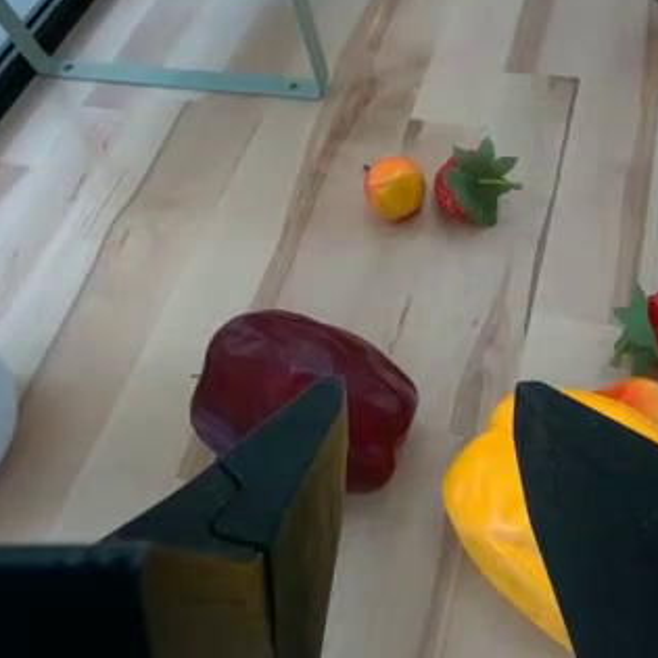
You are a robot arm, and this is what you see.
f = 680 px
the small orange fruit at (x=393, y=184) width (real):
2.7 centimetres.
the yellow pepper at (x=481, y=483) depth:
20.9 centimetres.
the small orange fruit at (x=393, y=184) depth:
32.7 centimetres.
